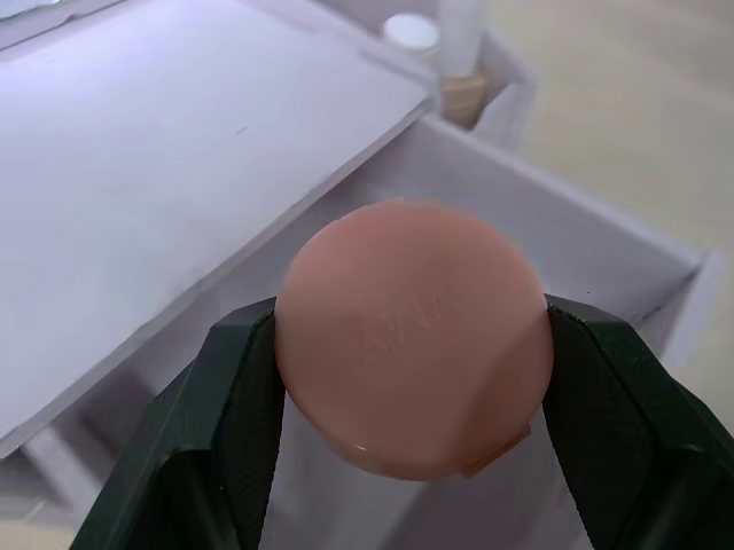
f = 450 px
Of the surface at column 118, row 77 and the surface at column 268, row 188, the lower depth value goes to the surface at column 268, row 188.
Of the surface at column 196, row 360 and the surface at column 413, row 164, the camera is farther from the surface at column 413, row 164.
The camera is separated from the surface at column 95, row 109 by 141 millimeters.
In terms of distance to the camera, between the surface at column 93, row 339 and the surface at column 313, row 76 the larger belongs to the surface at column 313, row 76.
